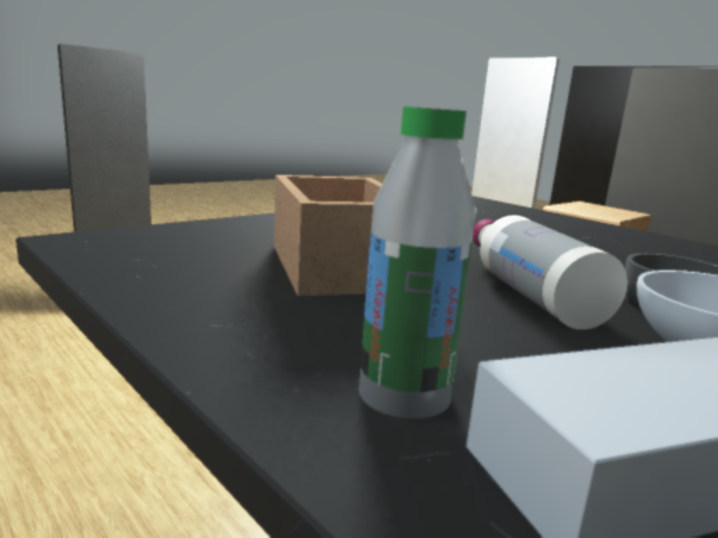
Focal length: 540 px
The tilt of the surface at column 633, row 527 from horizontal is 90 degrees.
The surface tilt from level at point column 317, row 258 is 90 degrees.
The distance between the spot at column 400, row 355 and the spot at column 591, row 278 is 7.9 inches.
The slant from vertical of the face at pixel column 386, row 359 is 0 degrees.
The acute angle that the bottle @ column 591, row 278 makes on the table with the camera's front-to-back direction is 14 degrees.
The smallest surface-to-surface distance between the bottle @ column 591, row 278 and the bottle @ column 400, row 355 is 5.1 inches.
